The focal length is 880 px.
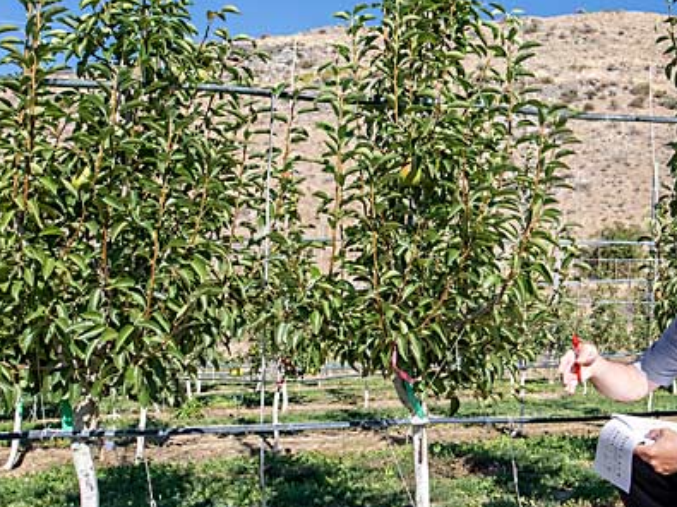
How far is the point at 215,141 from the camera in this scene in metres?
4.26

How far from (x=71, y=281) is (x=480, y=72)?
2.22m

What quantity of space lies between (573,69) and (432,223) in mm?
49836

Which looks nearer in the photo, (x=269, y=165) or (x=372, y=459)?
(x=269, y=165)

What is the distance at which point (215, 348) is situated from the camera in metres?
4.28

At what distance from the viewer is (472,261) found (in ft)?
14.1

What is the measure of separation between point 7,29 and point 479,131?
2.17 m

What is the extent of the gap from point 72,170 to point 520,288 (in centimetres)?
211

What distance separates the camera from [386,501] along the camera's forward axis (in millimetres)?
6574

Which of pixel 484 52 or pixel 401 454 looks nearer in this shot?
pixel 484 52

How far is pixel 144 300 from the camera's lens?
13.0 feet

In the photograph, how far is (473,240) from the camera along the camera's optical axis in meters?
4.25

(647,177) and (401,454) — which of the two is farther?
(647,177)

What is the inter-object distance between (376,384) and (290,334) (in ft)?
45.4

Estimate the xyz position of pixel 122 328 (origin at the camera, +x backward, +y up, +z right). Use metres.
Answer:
(-3.93, -0.32, -0.91)

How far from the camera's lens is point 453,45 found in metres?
4.54

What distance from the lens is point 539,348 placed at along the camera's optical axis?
15.3 feet

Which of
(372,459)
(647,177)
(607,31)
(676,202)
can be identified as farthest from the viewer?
(607,31)

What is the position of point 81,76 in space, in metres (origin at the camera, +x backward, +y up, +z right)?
(-4.14, 0.80, -1.14)

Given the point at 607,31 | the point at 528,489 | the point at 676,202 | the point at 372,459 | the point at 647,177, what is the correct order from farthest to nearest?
the point at 607,31
the point at 647,177
the point at 372,459
the point at 528,489
the point at 676,202

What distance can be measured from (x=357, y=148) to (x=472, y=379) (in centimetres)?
130

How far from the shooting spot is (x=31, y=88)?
12.8 ft

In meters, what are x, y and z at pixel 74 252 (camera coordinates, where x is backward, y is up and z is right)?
(-3.94, 0.00, -1.11)
